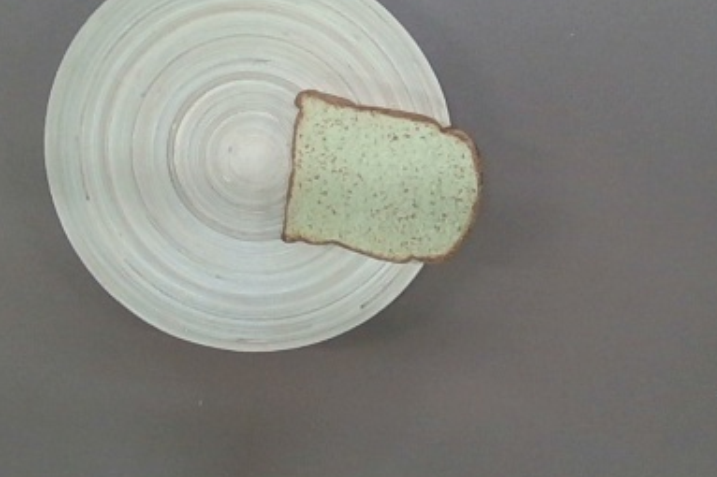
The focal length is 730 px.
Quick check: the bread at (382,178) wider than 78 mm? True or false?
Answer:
True
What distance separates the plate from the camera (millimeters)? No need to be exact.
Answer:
535 mm
